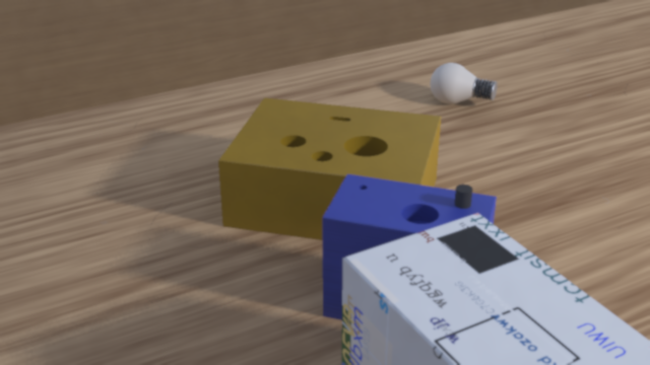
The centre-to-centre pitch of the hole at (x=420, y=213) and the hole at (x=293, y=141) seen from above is 111 mm.
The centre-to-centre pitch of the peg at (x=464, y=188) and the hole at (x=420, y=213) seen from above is 21 mm.
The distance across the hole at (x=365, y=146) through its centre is 24 mm.
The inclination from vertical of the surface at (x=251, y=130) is 90°.
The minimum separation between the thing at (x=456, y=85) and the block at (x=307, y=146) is 94 mm.
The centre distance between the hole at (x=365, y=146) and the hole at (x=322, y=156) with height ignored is 26 mm.
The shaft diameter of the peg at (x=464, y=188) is 7 mm.
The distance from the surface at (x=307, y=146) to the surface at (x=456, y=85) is 165 mm.
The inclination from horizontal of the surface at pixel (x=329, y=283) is 90°.
